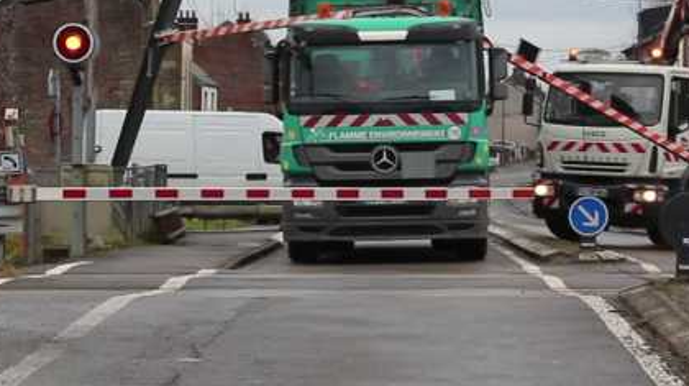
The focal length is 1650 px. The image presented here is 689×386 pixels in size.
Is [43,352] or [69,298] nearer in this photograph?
[43,352]

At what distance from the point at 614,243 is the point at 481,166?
6.22 m

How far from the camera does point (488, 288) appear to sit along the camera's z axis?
1445cm

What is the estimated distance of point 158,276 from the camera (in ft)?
52.9

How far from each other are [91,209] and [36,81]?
140ft

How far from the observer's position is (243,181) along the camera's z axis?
33.9 m

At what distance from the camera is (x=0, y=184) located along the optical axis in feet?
59.5

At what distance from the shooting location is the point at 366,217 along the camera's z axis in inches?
724

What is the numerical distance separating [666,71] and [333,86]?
6.97 metres

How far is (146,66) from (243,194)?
6.68m

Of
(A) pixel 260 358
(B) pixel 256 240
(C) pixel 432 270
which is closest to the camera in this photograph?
(A) pixel 260 358

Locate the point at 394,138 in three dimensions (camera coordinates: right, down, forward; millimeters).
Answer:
(555, -600, 18279)

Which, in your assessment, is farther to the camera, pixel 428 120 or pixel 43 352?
pixel 428 120

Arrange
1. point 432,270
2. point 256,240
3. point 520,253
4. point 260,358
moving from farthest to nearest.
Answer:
point 256,240 → point 520,253 → point 432,270 → point 260,358

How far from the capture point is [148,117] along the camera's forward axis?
3385 cm

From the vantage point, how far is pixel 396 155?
18.3 meters

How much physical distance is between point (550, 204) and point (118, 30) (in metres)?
39.0

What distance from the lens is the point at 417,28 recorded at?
1846cm

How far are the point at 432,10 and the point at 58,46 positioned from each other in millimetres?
4616

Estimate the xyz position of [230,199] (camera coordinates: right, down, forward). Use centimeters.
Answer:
(-131, 7, 1899)

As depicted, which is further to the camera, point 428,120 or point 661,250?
point 661,250

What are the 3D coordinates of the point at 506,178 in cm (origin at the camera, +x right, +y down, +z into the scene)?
(672, -61, 6847)

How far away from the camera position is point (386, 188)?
60.0ft
